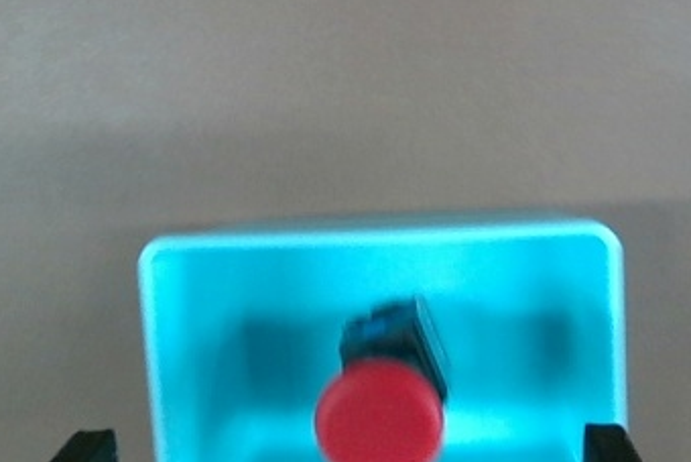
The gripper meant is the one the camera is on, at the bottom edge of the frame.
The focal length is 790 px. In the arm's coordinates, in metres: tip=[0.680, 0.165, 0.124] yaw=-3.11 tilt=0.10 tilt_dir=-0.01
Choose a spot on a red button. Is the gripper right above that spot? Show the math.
Red button: at (379, 422)
Where the gripper would land: (414, 278)
Gap right in the picture ≈ -0.004 m
Gap up in the picture ≈ -0.024 m
Picture right, in the arm's axes = (cos(yaw), sin(yaw)) = (cos(-3.11), sin(-3.11)) = (-1.000, -0.032)
Picture up, in the arm's axes = (-sin(yaw), cos(yaw)) = (0.032, -1.000)
Move = gap right × picture right + gap up × picture up = -0.004 × (-1.000, -0.032) + (-0.024) × (0.032, -1.000) = (0.003, 0.024) m
New position = tip + move = (0.680, 0.165) + (0.003, 0.024) = (0.683, 0.189) m
Length of the move = √(0.003² + 0.024²) = 0.024 m
Lined up (within 0.02 m)? 0.024 ≥ 0.02, so no
